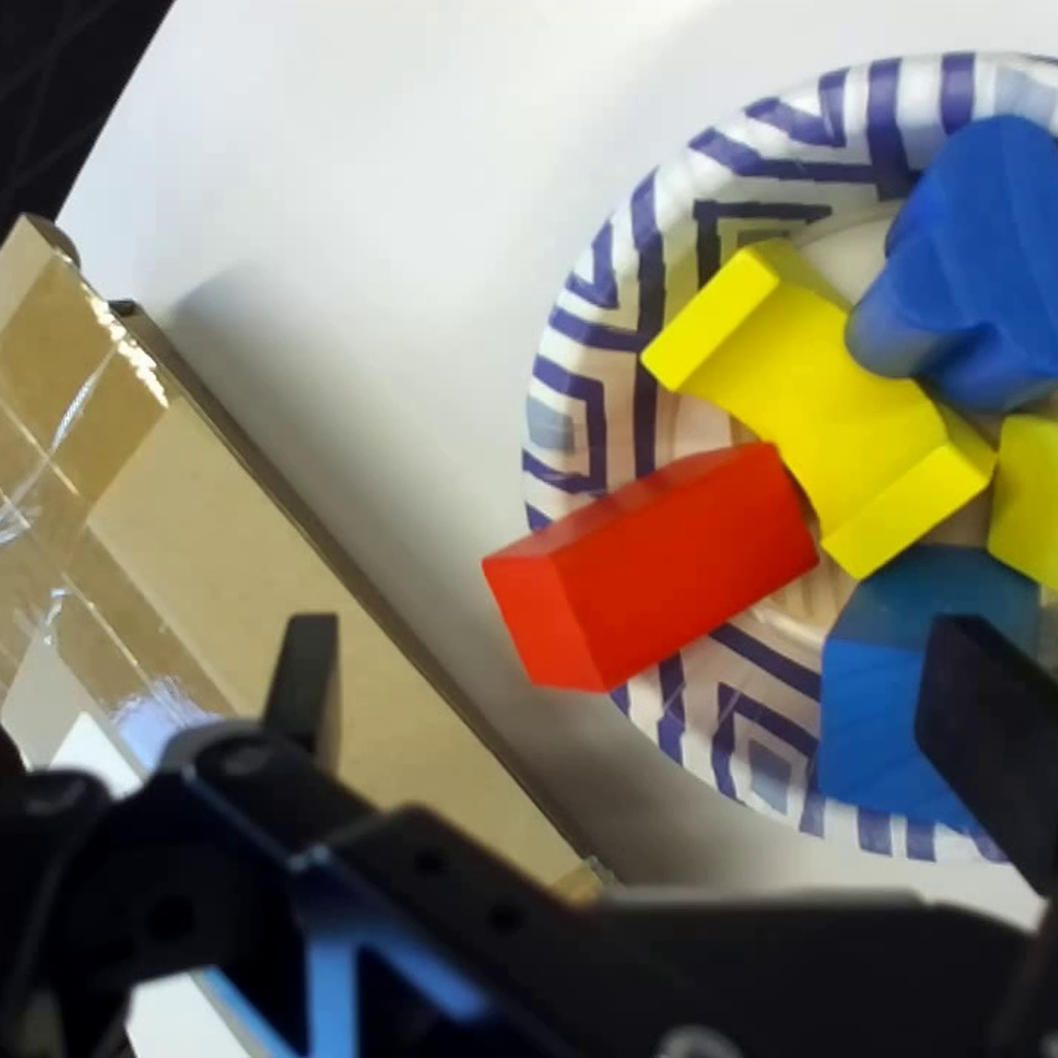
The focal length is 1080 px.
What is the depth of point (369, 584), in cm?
30.9
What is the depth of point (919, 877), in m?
0.251
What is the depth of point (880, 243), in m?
0.206
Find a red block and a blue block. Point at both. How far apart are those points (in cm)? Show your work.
Red block: at (653, 563), depth ≈ 20.4 cm
Blue block: at (992, 313), depth ≈ 16.5 cm
Gap in the image plane ≈ 5.9 cm
Depth gap = 20.4 - 16.5 = 3.9 cm
Distance = √(gap in the image plane² + depth gap²) = √(5.9² + 3.9²) = 7.1 cm
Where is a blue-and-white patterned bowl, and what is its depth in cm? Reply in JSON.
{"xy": [803, 166], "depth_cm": 19.2}
